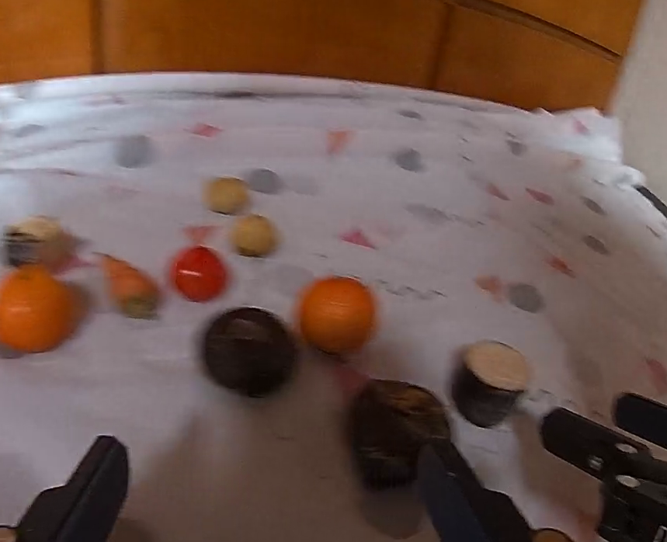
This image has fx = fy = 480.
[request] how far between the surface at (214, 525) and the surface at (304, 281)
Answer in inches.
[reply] My estimate is 6.1 in.
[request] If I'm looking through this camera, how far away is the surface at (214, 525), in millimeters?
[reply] Estimated at 148 mm.
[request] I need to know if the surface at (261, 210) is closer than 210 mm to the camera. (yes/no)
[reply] no
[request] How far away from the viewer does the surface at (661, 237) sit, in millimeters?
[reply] It's 485 mm away.
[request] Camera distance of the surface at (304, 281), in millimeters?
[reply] About 275 mm.
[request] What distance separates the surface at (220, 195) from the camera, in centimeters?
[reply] That's 30.5 cm.
